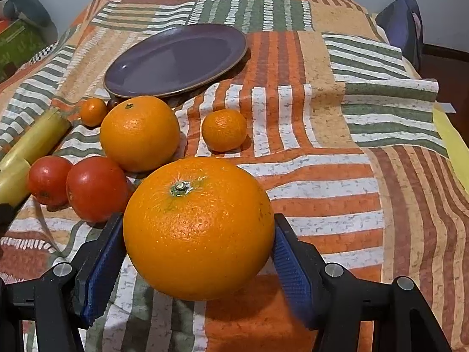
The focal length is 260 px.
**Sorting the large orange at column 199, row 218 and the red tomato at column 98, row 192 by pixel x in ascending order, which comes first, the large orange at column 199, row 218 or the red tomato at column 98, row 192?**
the red tomato

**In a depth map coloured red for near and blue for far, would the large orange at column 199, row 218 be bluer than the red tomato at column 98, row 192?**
no

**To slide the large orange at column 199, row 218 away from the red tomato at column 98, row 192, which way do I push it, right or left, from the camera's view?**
right

